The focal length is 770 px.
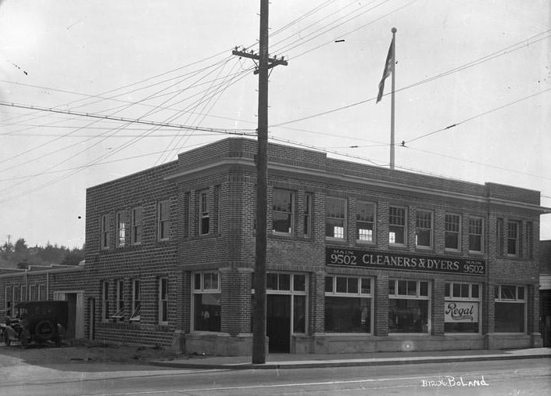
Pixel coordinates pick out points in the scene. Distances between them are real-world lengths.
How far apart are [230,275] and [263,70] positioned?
7.20 m

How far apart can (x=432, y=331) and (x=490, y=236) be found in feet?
17.7

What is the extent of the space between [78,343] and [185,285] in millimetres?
7743

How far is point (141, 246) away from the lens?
32188 millimetres

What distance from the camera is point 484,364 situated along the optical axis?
25750 millimetres

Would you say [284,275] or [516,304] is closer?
[284,275]

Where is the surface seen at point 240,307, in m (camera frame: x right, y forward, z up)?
(-1.20, 26.09, -3.72)

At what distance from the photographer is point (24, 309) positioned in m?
33.6

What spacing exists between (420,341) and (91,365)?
14241mm

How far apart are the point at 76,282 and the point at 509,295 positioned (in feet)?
68.6

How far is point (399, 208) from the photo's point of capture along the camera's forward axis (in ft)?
103

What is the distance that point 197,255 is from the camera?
2798cm

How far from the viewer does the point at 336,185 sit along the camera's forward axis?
29125 mm

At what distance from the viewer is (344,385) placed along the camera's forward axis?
17.2m

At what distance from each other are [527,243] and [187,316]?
17051mm

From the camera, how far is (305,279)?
28250mm

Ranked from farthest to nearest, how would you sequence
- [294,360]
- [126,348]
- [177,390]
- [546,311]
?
1. [546,311]
2. [126,348]
3. [294,360]
4. [177,390]

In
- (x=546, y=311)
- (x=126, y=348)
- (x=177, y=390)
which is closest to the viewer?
(x=177, y=390)

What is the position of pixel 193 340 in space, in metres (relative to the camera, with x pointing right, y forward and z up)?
(-2.96, 27.56, -5.11)

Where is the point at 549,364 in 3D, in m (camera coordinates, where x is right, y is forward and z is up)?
(9.35, 26.14, -5.67)

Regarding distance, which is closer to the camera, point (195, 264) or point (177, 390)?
point (177, 390)

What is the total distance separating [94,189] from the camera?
3672 centimetres

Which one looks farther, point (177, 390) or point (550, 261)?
point (550, 261)
